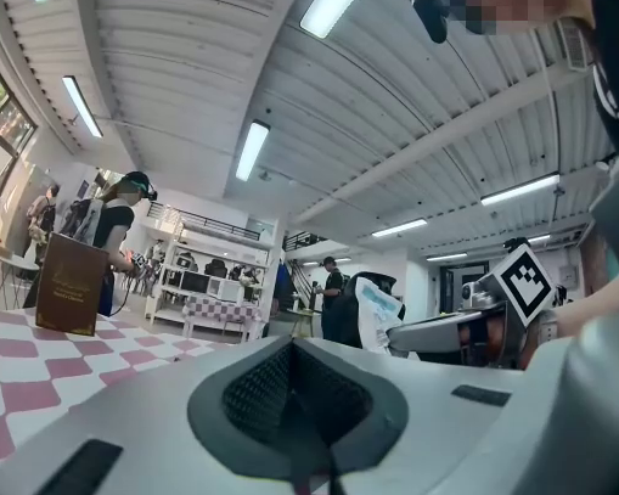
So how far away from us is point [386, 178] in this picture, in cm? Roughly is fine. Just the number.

277

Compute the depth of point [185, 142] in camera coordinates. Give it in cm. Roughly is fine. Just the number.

230

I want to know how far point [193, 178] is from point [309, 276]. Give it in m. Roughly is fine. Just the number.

4.04

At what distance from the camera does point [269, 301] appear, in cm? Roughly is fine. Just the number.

390

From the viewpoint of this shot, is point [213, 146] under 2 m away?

no

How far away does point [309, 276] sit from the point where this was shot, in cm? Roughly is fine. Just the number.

551

